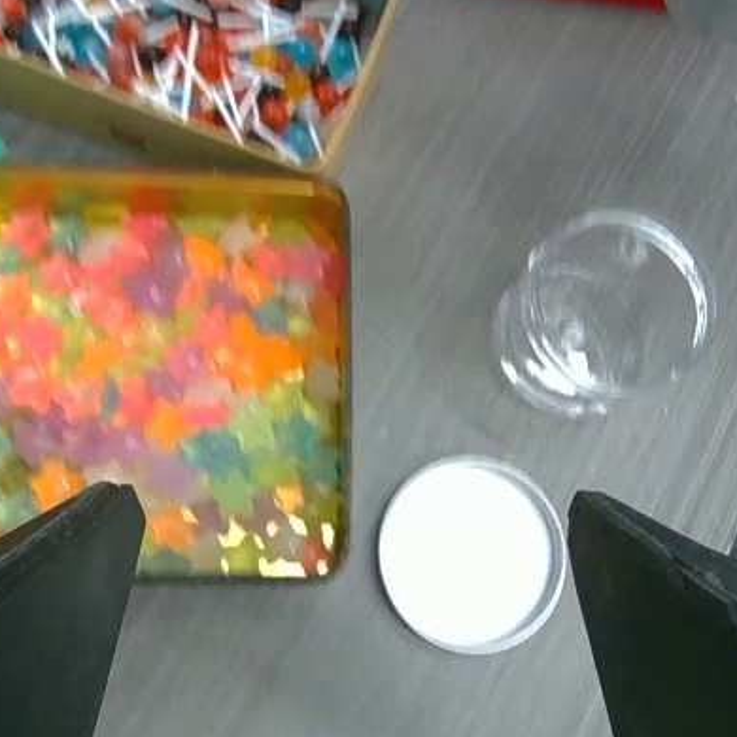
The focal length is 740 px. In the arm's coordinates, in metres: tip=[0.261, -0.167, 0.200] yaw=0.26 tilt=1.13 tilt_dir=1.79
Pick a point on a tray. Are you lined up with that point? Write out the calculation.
Tray: at (131, 327)
Going straight down, the gripper lands at: (321, 557)
Gap right in the picture ≈ -0.088 m
Gap up in the picture ≈ 0.102 m
Picture right, in the arm's axes = (cos(yaw), sin(yaw)) = (cos(0.26), sin(0.26)) = (0.966, 0.257)
Picture up, in the arm's axes = (-sin(yaw), cos(yaw)) = (-0.257, 0.966)
Move = gap right × picture right + gap up × picture up = -0.088 × (0.966, 0.257) + 0.102 × (-0.257, 0.966) = (-0.111, 0.076) m
Target = tip + move = (0.261, -0.167) + (-0.111, 0.076) = (0.150, -0.091) m
Distance to move = √((-0.111)² + 0.076²) = 0.135 m
Lined up (within 0.02 m)? 0.135 ≥ 0.02, so no
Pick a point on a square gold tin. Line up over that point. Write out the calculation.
Square gold tin: at (299, 535)
Going straight down, the gripper lands at: (321, 557)
Gap right in the picture ≈ -0.010 m
Gap up in the picture ≈ 0.010 m
Picture right, in the arm's axes = (cos(yaw), sin(yaw)) = (cos(0.26), sin(0.26)) = (0.966, 0.257)
Picture up, in the arm's axes = (-sin(yaw), cos(yaw)) = (-0.257, 0.966)
Move = gap right × picture right + gap up × picture up = -0.010 × (0.966, 0.257) + 0.010 × (-0.257, 0.966) = (-0.012, 0.007) m
Target = tip + move = (0.261, -0.167) + (-0.012, 0.007) = (0.249, -0.160) m
Distance to move = √((-0.012)² + 0.007²) = 0.014 m
Lined up to begin with (within 0.02 m)? 0.014 < 0.02, so yes
